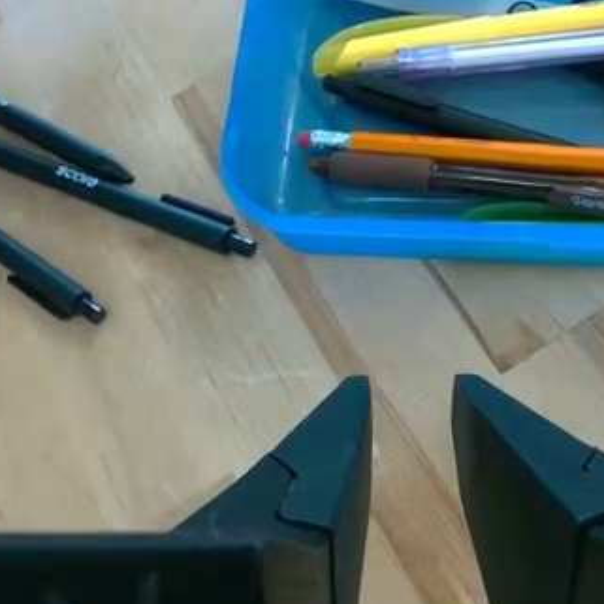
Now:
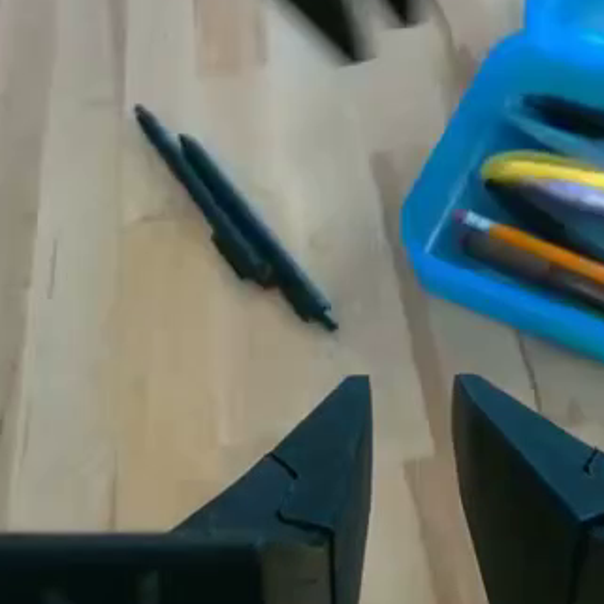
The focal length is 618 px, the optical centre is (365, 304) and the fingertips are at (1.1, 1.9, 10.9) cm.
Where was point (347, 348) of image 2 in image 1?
[225, 359]
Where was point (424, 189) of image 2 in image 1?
[242, 123]
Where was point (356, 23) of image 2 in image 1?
out of view
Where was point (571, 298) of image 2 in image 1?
[474, 199]
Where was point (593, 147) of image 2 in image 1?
out of view
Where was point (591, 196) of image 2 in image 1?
[457, 54]
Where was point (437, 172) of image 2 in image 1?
[252, 93]
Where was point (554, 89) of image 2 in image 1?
out of view
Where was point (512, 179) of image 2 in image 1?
[353, 67]
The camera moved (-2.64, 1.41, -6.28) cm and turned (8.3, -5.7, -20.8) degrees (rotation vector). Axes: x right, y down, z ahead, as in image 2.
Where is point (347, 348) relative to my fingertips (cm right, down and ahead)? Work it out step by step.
Match in image 1: (225, 359)
Lens distortion: small
Without the rotation = (225, 359) rotated by (-8.3, 5.7, 20.8) degrees = (259, 404)
Parallax in x = 259 - 347 = -88 px
Pixels from centre = 259 - 365 = -106 px
Depth = (focal length · move right - pixels from centre · move ahead) / parallax = (618 · (-2.64) - (-106) · (-6.28)) / (-88) = (-1631.52 - 665.68) / (-88) = -2297.2 / (-88) = 26.1 cm
Right of the camera = (x - centre x) · depth / focal length = (347 - 365) · 26.1 / 618 = -0.8 cm
Down from the camera = (y - centre y) · depth / focal length = (348 - 304) · 26.1 / 618 = 1.9 cm
From the fingertips = (right, down, depth) - fingertips = (-0.8, 1.9, 26.1) - (1.1, 1.9, 10.9) = (-1.9, 0.0, 15.2) cm
Between the fingers? no
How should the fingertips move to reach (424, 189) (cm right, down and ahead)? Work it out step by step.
Match in image 1: (242, 123)
Lens distortion: small
Without the rotation = (242, 123) rotated by (-8.3, 5.7, 20.8) degrees = (360, 197)
Parallax in x = 360 - 424 = -64 px
Pixels from centre = 360 - 365 = -5 px
Depth = (focal length · move right - pixels from centre · move ahead) / parallax = (618 · (-2.64) - (-5) · (-6.28)) / (-64) = (-1631.52 - 31.4) / (-64) = -1662.92 / (-64) = 26.0 cm
Right of the camera = (x - centre x) · depth / focal length = (424 - 365) · 26.0 / 618 = 2.5 cm
Down from the camera = (y - centre y) · depth / focal length = (189 - 304) · 26.0 / 618 = -4.8 cm
From the fingertips = (right, down, depth) - fingertips = (2.5, -4.8, 26.0) - (1.1, 1.9, 10.9) = (1.4, -6.7, 15.1) cm
Between the fingers? no
